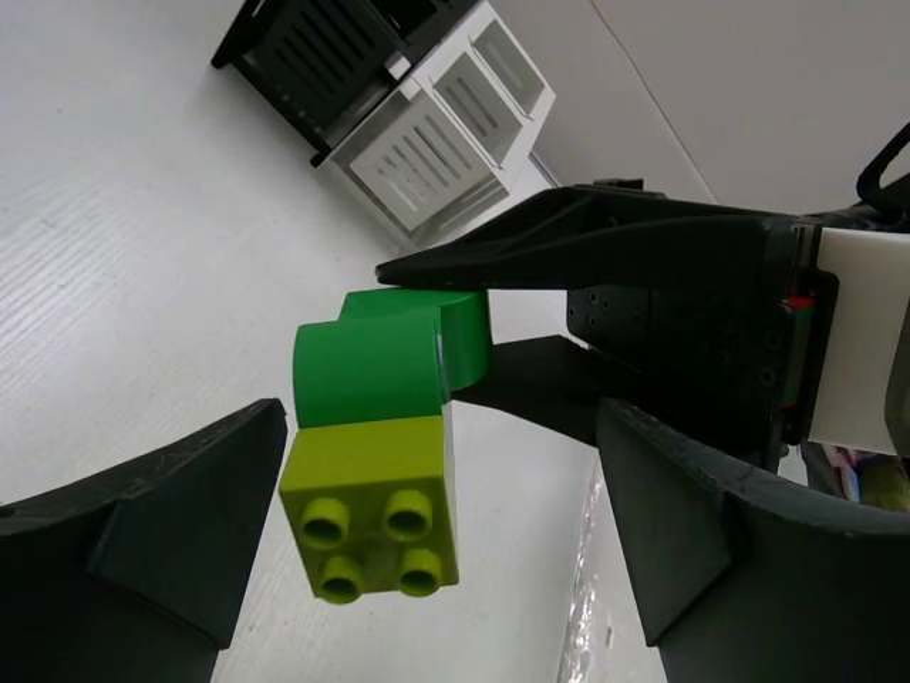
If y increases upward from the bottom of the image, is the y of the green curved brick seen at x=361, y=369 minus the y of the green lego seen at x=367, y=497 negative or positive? Positive
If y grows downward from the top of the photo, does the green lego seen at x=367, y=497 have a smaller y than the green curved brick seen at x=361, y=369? No
